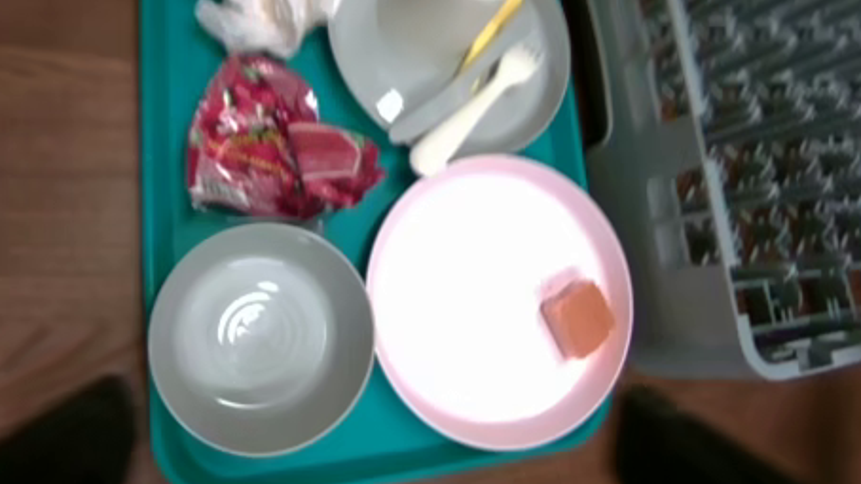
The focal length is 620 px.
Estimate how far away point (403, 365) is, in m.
0.387
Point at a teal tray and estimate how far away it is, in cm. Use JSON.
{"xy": [380, 450], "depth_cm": 37.8}
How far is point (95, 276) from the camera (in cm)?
34.8
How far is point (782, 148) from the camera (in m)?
0.512
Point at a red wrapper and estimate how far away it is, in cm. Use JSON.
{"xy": [279, 166], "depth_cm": 36.8}
